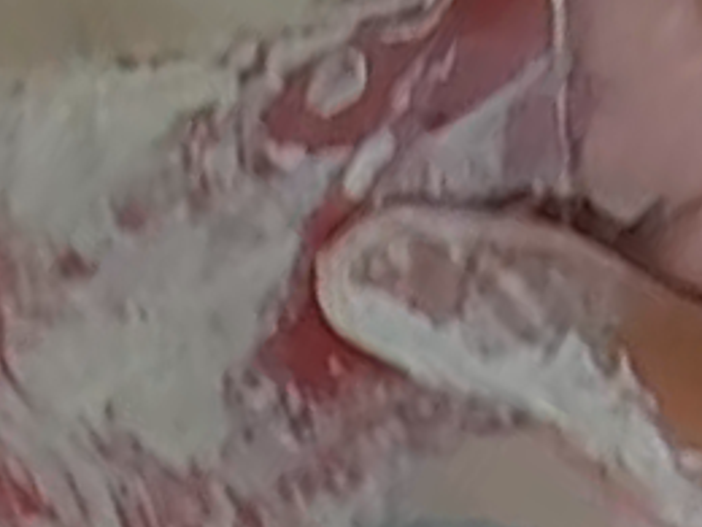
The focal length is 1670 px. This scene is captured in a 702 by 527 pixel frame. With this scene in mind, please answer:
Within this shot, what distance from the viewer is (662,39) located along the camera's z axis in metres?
0.216

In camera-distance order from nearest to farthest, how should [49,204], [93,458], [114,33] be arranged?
1. [49,204]
2. [93,458]
3. [114,33]

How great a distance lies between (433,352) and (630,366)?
0.082ft

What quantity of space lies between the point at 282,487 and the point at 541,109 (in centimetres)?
6.5

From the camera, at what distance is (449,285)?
0.693ft

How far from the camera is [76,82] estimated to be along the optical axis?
17.1 cm

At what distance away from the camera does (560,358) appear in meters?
0.213

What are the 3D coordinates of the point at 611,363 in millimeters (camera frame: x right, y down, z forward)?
(33, 13, 214)

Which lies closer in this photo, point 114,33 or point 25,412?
point 25,412

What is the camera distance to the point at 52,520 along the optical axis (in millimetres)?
213

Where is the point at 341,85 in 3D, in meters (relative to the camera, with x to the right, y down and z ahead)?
(-0.001, -0.020, 0.193)

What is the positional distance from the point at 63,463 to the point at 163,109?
53mm

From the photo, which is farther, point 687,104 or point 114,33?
point 114,33

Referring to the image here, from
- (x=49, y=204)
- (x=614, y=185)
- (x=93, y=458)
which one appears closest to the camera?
(x=49, y=204)

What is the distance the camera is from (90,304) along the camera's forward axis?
7.55 inches

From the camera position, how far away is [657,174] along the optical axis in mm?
229

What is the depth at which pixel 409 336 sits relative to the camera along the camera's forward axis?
0.210 meters

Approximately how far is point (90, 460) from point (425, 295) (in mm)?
47

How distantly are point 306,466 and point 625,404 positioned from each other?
0.157ft

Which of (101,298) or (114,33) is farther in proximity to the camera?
(114,33)

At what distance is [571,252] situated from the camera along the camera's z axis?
217 mm

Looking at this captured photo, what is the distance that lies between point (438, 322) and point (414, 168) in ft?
0.064

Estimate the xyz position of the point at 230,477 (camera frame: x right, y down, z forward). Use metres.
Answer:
(-0.017, 0.029, 0.229)
